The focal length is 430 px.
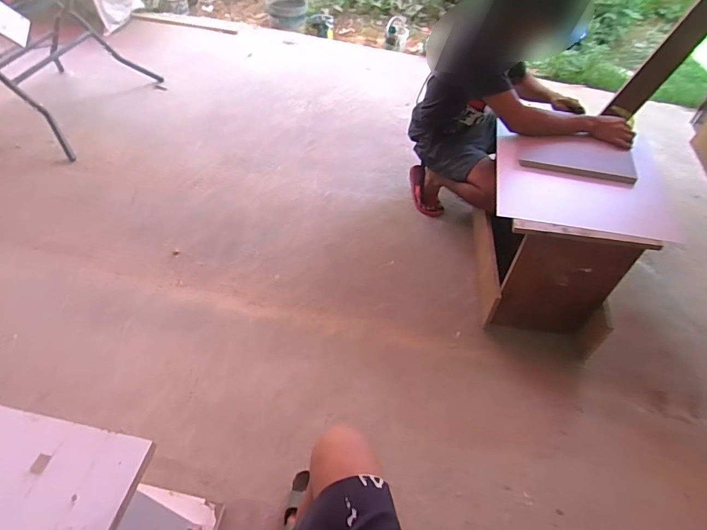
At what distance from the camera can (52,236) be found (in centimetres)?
175.3

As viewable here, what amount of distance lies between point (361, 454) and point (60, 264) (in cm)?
153.2

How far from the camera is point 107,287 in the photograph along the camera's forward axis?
1.545 m

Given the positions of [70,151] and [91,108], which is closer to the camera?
[70,151]

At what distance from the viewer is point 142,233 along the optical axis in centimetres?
177.0

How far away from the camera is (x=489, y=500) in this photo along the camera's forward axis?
1.039m

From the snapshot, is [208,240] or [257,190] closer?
[208,240]

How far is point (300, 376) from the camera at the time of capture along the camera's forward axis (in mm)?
1272

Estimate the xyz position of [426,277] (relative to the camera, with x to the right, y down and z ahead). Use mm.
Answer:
(285, 50, 1653)

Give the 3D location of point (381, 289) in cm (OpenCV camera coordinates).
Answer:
(10.7, 9.3, 163.1)

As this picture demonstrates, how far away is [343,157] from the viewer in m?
2.071

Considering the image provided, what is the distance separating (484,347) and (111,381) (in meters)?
1.161

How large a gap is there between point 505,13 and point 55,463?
1526 millimetres

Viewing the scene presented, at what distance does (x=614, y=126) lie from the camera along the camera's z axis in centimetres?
134.3

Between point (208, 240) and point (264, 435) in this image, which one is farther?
point (208, 240)

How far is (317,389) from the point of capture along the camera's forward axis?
1234 millimetres

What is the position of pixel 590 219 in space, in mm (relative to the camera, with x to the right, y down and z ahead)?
(688, -132, 1240)

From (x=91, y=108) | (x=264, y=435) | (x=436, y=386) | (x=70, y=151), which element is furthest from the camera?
(x=91, y=108)

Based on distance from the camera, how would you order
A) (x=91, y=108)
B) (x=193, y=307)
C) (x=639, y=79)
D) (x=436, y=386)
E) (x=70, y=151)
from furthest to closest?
(x=91, y=108)
(x=70, y=151)
(x=639, y=79)
(x=193, y=307)
(x=436, y=386)

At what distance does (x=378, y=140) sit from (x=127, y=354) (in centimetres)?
149.2

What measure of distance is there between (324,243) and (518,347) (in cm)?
83.3

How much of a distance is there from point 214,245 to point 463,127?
1.080 m

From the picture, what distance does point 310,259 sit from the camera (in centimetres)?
169.9
